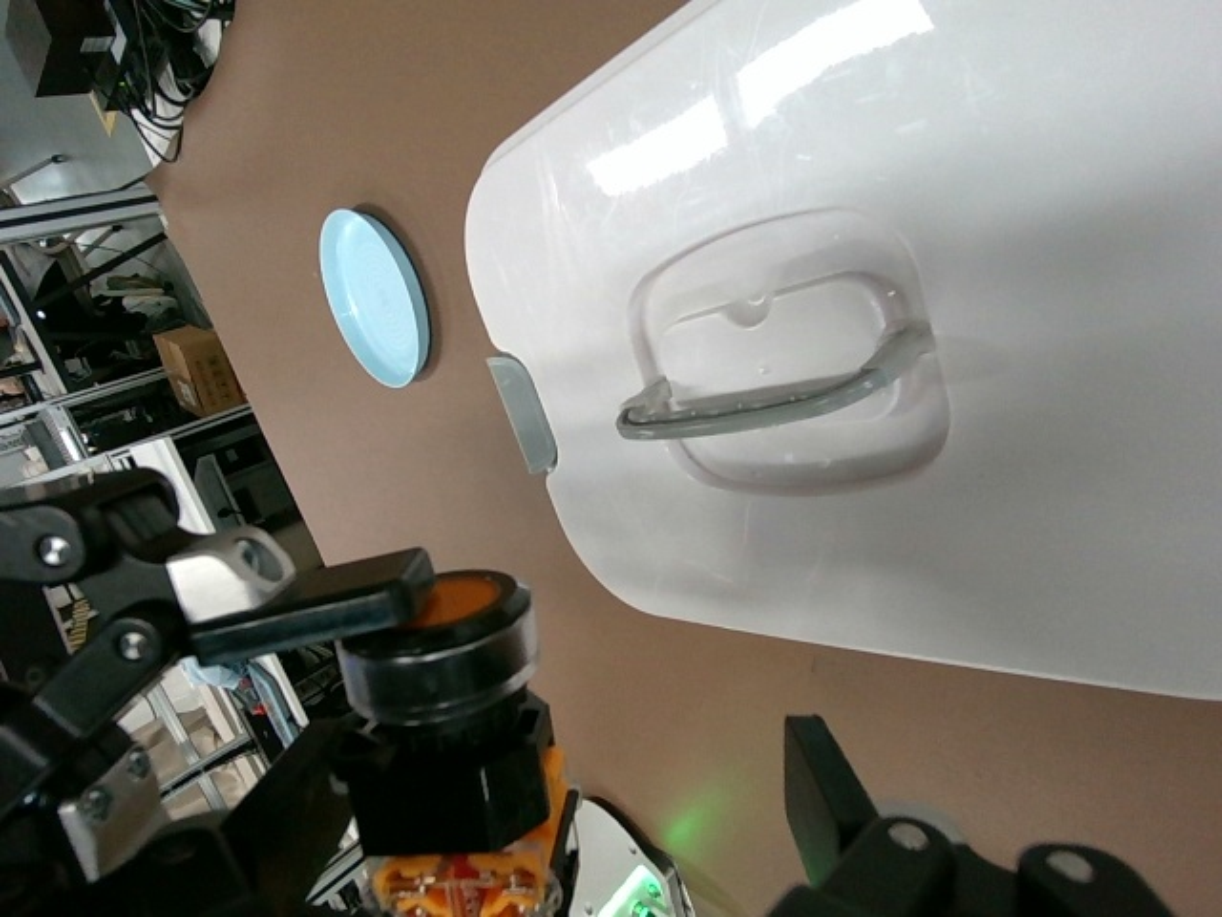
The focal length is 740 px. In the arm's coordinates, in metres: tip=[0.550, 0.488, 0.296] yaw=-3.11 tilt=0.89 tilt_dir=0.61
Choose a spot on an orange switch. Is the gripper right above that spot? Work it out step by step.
Orange switch: pixel (451, 711)
Going straight down, the gripper lands at: (566, 730)
Gap right in the picture ≈ -0.011 m
Gap up in the picture ≈ 0.014 m
Picture right, in the arm's axes = (cos(yaw), sin(yaw)) = (cos(-3.11), sin(-3.11)) = (-1.000, -0.032)
Picture up, in the arm's axes = (-sin(yaw), cos(yaw)) = (0.032, -1.000)
Move = gap right × picture right + gap up × picture up = -0.011 × (-1.000, -0.032) + 0.014 × (0.032, -1.000) = (0.011, -0.014) m
Target = tip + move = (0.550, 0.488) + (0.011, -0.014) = (0.561, 0.474) m
Length of the move = √(0.011² + (-0.014)²) = 0.018 m
Lined up (within 0.02 m)? 0.018 < 0.02, so yes
